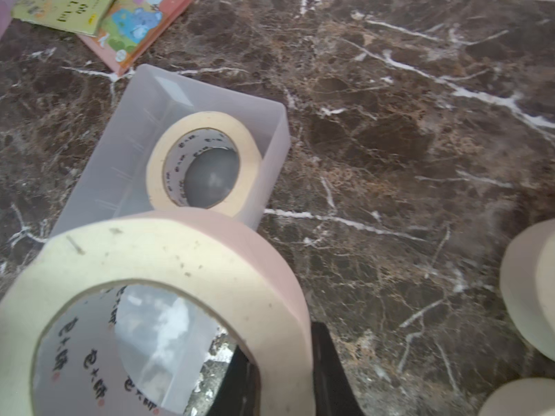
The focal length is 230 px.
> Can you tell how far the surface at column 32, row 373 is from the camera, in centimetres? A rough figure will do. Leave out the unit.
7
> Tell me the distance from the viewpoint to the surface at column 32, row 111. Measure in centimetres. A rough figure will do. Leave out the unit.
33
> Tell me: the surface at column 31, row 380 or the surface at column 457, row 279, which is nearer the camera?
surface at column 31, row 380
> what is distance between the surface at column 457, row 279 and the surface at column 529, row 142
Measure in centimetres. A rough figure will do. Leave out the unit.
14
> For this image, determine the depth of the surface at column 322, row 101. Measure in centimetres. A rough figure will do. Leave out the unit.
27
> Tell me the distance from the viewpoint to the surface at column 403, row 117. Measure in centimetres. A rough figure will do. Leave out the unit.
25
